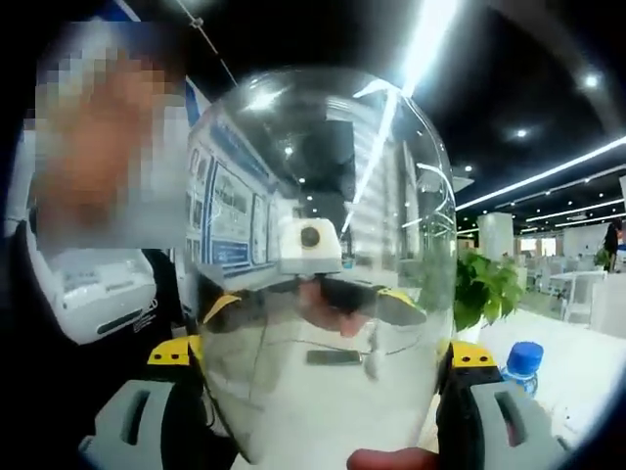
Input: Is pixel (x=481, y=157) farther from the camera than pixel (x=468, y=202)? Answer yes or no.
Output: no
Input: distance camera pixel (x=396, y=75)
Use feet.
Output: 4.9 feet
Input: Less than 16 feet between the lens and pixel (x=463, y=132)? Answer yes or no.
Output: yes
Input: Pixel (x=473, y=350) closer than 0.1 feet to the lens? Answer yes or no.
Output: no
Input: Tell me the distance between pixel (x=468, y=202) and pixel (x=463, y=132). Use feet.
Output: 8.2 feet
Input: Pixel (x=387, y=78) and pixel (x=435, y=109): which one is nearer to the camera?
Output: pixel (x=387, y=78)
